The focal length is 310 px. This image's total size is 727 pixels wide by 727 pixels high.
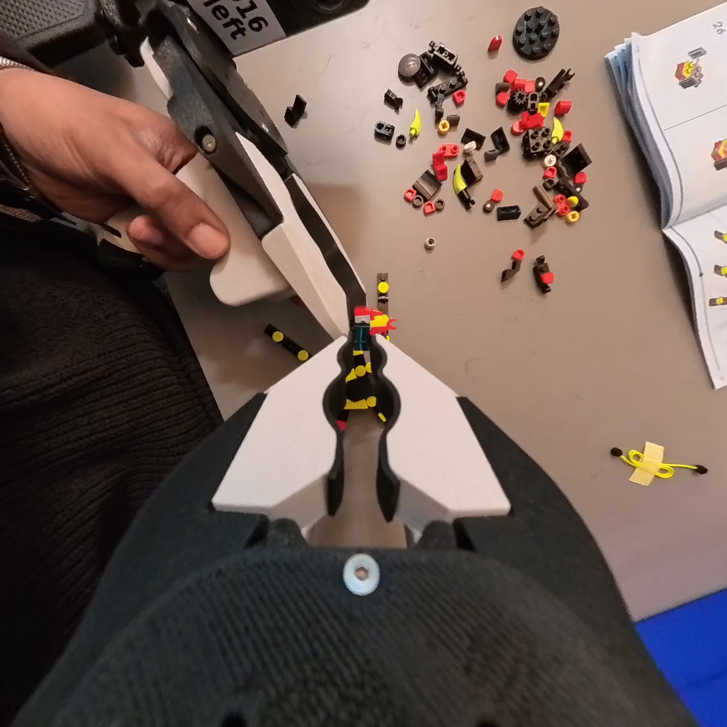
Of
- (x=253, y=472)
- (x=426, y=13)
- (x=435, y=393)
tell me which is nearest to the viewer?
(x=253, y=472)

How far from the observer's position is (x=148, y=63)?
0.404 ft

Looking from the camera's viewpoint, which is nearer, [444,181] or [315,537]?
[444,181]

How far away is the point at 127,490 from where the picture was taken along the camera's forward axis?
0.19 meters

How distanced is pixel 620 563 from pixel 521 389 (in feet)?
0.56

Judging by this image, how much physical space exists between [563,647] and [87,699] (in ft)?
0.21

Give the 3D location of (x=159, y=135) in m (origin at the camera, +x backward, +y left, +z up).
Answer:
(-0.147, 0.098, 0.110)

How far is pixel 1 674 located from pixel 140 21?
0.26 metres

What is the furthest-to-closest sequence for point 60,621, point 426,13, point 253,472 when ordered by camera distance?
point 426,13, point 60,621, point 253,472

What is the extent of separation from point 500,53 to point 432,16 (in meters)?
0.06

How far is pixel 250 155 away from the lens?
126mm

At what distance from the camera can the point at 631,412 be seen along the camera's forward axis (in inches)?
9.61

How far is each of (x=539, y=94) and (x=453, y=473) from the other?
287mm

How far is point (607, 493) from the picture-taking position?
0.818 feet

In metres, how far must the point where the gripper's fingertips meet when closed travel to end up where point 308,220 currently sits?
0.08

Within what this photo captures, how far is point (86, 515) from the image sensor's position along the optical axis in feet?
0.54

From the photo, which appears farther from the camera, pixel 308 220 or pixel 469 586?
pixel 308 220

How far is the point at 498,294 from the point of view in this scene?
0.24 metres

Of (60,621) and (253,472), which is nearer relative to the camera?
(253,472)

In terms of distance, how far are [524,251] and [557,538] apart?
22.7 centimetres

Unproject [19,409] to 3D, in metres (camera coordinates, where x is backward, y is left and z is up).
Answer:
(-0.155, 0.174, -0.023)

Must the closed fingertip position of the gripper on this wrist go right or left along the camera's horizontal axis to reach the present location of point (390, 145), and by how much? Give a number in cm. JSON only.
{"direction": "right", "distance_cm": 2.0}

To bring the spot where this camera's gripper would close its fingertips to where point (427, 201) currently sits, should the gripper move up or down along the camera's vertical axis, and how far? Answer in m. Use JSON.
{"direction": "up", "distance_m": 0.108}

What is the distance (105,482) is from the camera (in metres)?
0.18

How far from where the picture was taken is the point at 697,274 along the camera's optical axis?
8.86 inches

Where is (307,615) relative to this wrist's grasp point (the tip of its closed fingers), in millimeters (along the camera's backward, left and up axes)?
(107, 8, -52)

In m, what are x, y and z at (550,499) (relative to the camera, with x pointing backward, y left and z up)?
(-0.065, -0.040, -0.029)
